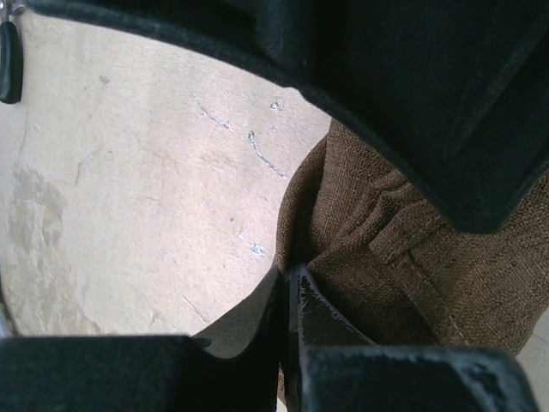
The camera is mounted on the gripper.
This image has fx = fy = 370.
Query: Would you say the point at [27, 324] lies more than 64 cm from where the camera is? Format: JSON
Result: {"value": false}
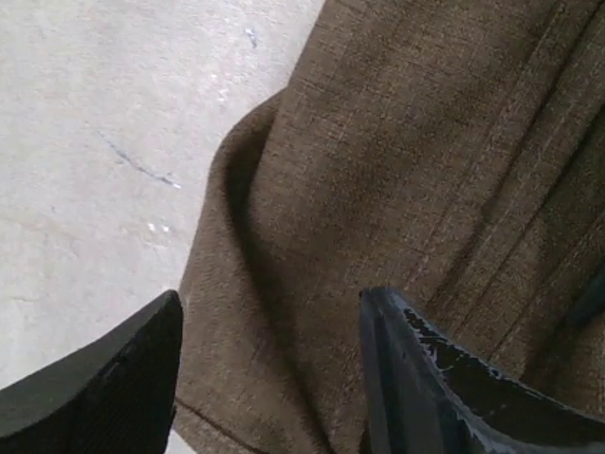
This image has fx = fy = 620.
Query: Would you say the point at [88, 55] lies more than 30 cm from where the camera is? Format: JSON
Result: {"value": false}
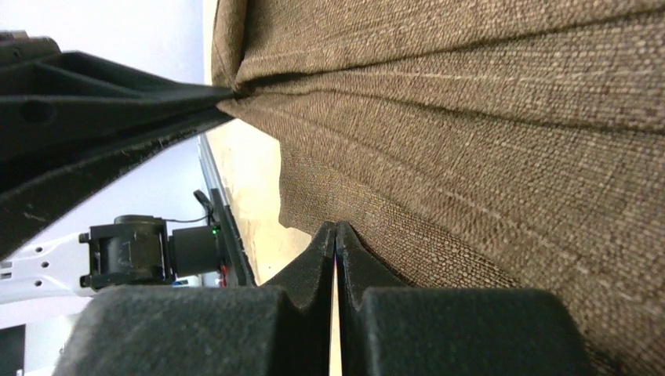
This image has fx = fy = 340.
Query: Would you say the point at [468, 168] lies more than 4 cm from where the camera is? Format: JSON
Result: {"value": true}
